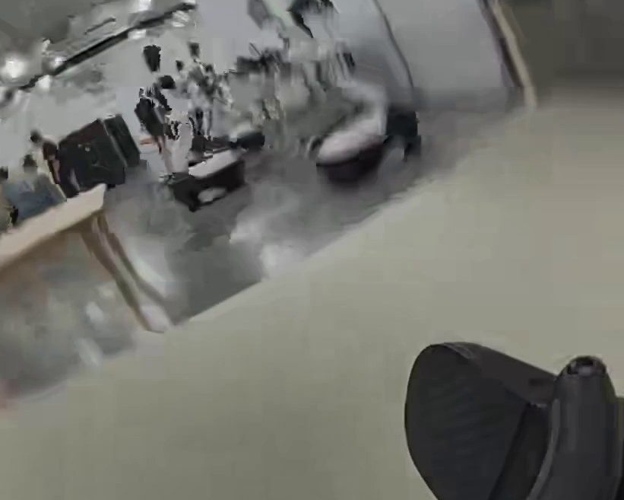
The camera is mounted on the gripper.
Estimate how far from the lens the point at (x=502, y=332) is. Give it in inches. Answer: 25.0 in
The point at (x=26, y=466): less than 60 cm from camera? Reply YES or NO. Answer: NO
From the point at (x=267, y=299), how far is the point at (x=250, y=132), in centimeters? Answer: 398.8 cm
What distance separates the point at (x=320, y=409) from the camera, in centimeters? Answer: 66.9 cm
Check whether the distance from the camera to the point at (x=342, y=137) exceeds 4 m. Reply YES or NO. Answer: NO
